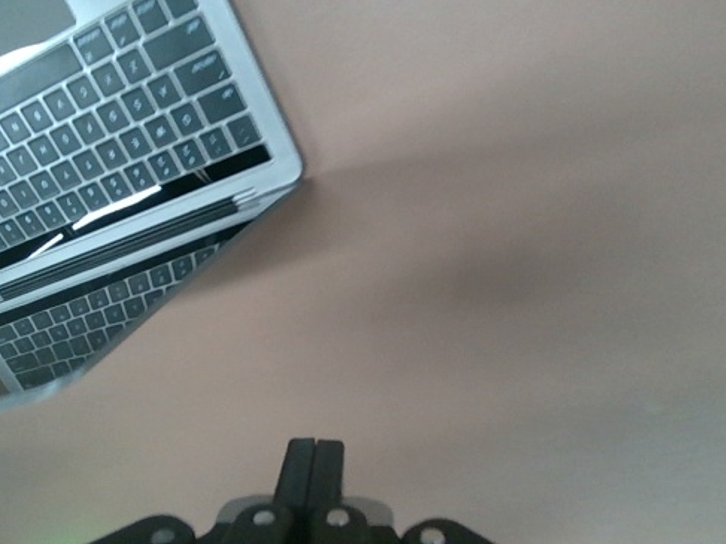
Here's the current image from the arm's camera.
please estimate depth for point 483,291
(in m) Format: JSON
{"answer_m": 0.34}

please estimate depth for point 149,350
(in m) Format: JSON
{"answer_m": 0.41}

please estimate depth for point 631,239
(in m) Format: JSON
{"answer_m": 0.31}

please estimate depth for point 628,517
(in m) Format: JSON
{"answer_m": 0.40}

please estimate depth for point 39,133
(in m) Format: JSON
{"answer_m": 0.34}

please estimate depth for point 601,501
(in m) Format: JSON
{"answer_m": 0.40}

